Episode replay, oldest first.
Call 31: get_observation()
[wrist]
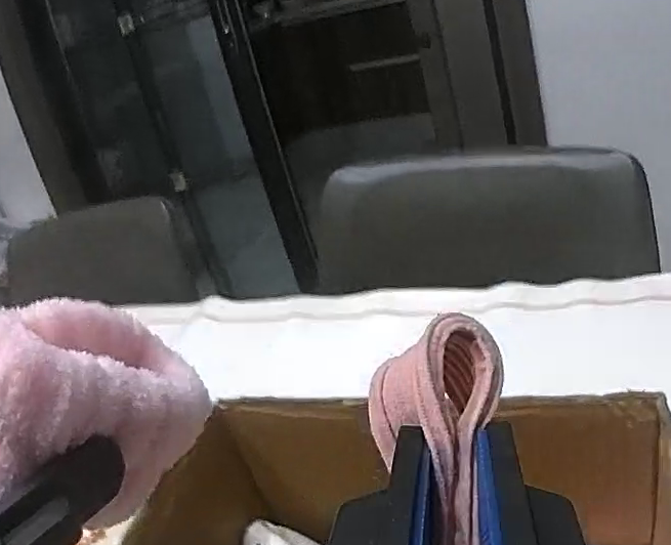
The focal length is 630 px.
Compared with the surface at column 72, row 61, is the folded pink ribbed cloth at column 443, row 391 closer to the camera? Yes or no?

yes

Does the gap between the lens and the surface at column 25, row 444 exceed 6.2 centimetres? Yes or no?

yes

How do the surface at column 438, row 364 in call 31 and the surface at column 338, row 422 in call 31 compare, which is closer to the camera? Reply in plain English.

The surface at column 438, row 364 in call 31 is closer.

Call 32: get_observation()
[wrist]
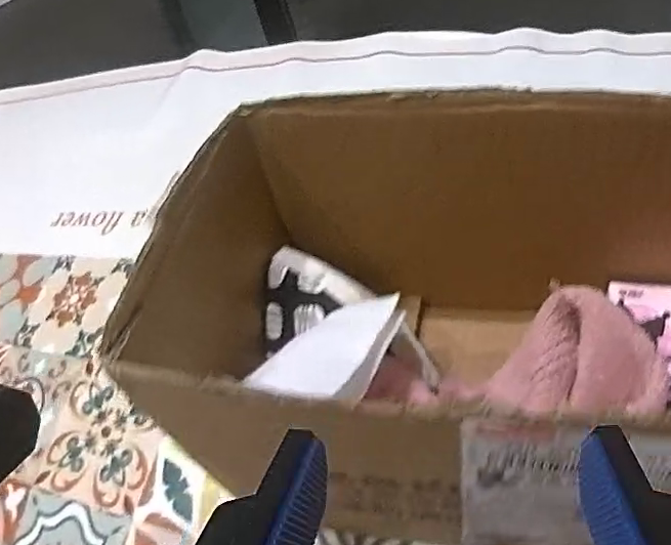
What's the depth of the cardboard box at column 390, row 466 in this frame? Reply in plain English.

Roughly 19.8 centimetres from the viewpoint.

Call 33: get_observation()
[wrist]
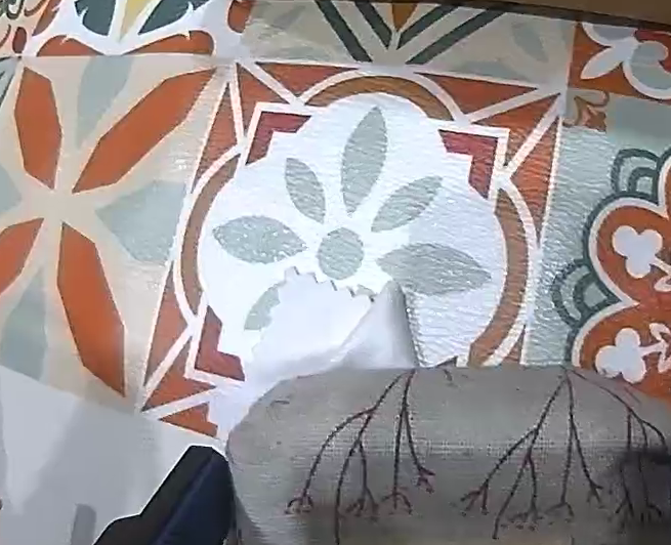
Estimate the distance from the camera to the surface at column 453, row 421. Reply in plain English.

I'd estimate 10.7 centimetres.

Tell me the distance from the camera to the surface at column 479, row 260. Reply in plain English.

Close to 13.5 centimetres.

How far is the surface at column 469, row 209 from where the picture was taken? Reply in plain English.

It's roughly 13.9 centimetres from the lens.

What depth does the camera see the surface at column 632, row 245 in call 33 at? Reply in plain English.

Roughly 12.6 centimetres.

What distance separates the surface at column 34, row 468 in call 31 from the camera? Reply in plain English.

13.3 centimetres from the camera.

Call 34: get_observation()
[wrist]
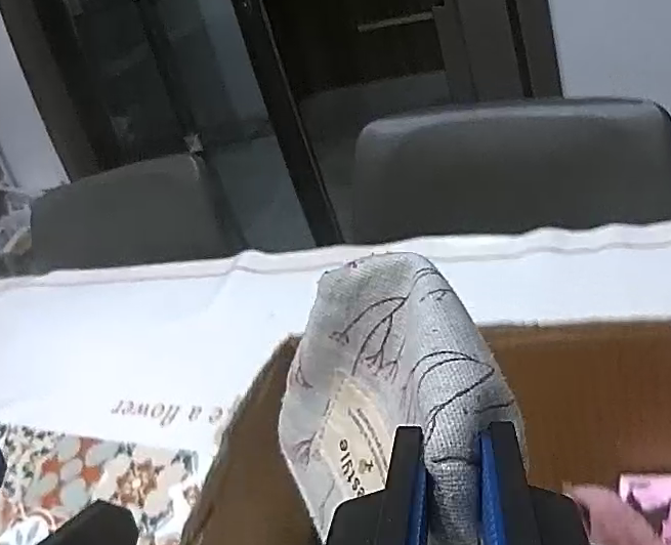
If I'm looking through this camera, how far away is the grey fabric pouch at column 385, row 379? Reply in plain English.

15.3 centimetres or so.

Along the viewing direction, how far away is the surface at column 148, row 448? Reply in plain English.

Its depth is about 53.8 centimetres.

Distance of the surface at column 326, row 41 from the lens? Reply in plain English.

Roughly 343.0 centimetres.

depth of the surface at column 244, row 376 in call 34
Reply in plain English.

That's 58.1 centimetres.

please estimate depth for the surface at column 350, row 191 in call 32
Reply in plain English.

Depth: 30.8 centimetres.

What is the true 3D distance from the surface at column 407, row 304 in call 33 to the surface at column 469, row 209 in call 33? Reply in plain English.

Looks like 2.6 centimetres.

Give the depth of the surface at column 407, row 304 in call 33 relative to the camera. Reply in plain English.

The depth is 13.8 centimetres.

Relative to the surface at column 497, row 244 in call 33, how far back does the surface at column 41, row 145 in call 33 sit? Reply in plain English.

4.8 centimetres, approximately.

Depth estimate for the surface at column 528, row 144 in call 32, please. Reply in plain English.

It's about 25.7 centimetres away.

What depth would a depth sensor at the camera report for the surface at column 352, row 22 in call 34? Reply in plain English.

Maybe 331.2 centimetres.

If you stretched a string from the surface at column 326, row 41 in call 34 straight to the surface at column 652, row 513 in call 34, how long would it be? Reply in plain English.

It's about 346.0 centimetres.

